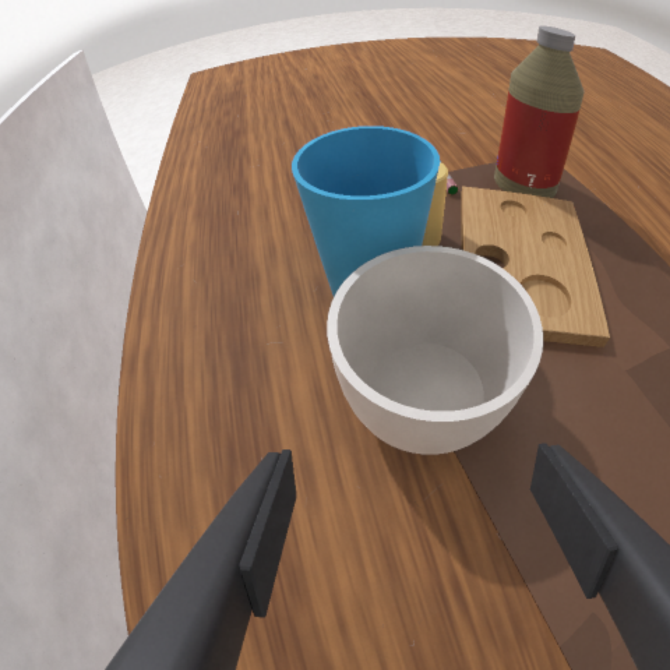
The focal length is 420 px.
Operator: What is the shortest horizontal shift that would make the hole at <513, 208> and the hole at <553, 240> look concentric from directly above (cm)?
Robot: 4.6
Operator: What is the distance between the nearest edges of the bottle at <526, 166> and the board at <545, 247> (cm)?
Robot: 0.7
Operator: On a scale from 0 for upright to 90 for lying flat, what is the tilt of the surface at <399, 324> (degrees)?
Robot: 16
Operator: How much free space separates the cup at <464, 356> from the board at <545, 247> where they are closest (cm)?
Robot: 1.3
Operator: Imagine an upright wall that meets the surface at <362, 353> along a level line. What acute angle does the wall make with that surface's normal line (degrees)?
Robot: 75
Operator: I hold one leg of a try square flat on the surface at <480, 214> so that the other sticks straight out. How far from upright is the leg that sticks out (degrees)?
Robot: 0
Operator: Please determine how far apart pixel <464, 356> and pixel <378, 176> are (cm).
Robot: 12.3
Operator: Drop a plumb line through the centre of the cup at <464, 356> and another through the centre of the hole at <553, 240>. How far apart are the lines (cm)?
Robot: 16.8
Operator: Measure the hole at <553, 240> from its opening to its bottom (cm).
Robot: 0.4
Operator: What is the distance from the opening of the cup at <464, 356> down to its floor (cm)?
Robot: 6.6
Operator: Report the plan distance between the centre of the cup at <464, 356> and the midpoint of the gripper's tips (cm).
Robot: 8.2
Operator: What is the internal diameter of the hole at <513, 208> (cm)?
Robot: 2.3
